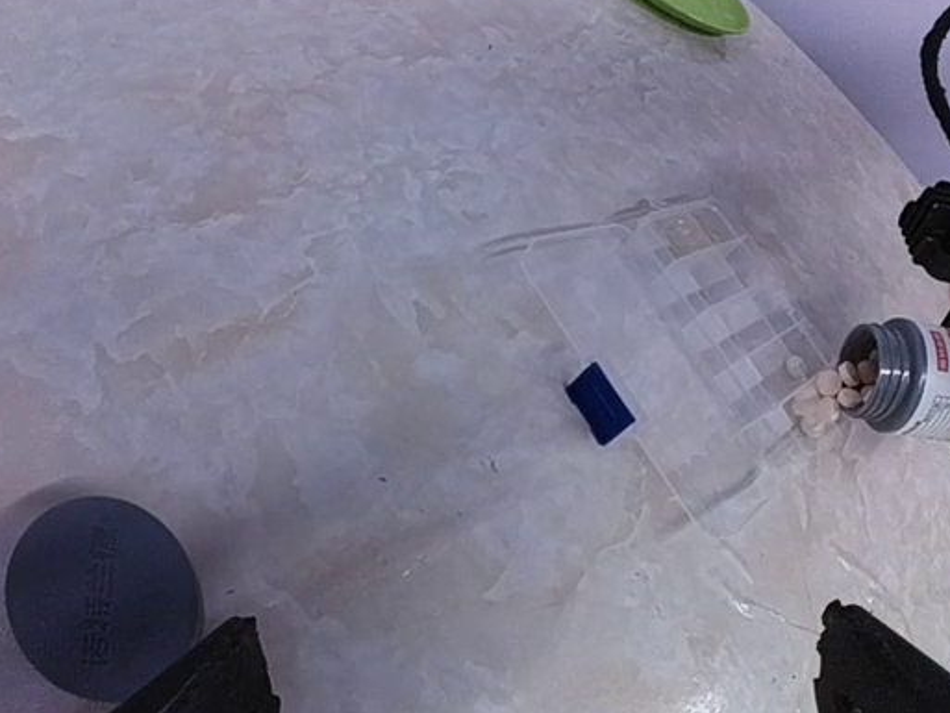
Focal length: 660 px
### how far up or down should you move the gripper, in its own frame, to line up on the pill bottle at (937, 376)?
34 mm down

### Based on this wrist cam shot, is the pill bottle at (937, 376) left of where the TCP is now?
nope

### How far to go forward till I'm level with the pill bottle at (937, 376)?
around 143 mm

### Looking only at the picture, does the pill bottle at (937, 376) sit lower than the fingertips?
nope

